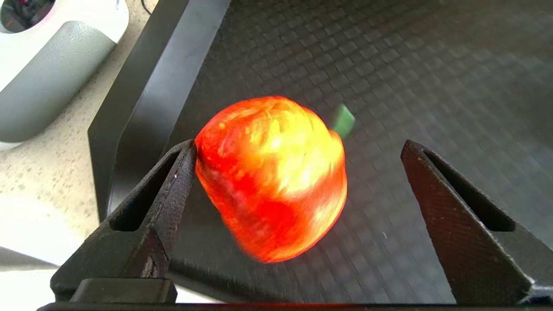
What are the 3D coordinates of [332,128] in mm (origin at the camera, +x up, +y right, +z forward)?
(18, 38, 193)

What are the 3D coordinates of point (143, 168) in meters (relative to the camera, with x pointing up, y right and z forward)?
(-0.010, -0.102, 0.212)

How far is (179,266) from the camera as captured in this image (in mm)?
182

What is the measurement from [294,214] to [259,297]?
7.4 cm

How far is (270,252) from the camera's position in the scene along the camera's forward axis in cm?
13.0

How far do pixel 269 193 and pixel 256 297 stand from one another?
0.082m

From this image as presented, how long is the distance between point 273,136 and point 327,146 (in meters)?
0.027

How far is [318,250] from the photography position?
0.168 meters

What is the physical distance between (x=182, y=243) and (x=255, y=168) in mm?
101

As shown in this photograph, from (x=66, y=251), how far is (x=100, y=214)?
4.2 centimetres

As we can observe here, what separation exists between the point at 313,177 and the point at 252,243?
0.042 m

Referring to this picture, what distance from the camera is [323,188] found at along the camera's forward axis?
130 mm

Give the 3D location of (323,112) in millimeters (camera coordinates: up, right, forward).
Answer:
(30, 32, 198)

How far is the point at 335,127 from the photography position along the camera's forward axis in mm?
192

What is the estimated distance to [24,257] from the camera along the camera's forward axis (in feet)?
0.666

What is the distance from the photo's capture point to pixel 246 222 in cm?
12.8

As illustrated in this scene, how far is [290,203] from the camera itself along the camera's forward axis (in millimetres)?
123

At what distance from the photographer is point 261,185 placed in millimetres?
122
